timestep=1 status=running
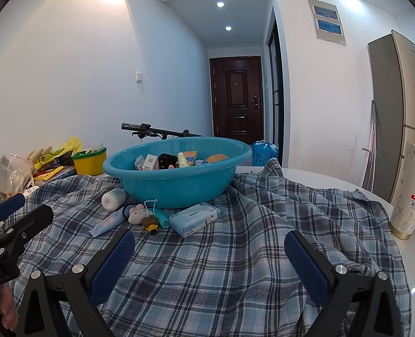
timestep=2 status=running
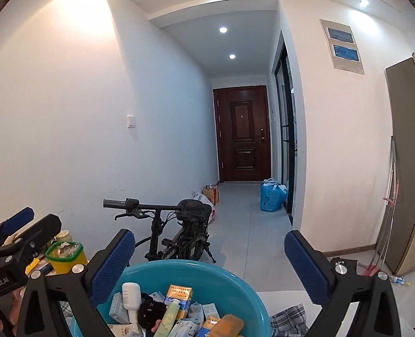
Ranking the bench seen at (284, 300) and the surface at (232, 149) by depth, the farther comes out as the surface at (232, 149).
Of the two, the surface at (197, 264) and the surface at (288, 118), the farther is the surface at (288, 118).
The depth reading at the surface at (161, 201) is 1.621 meters.
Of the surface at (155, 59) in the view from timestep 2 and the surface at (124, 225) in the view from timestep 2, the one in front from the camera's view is the surface at (124, 225) in the view from timestep 2.
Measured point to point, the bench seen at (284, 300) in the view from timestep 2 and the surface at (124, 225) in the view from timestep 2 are 1.105 meters apart.
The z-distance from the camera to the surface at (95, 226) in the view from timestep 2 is 0.849 meters.
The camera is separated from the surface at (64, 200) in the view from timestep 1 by 0.377 meters.
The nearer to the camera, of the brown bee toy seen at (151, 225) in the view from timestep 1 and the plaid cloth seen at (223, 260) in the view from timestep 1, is the plaid cloth.
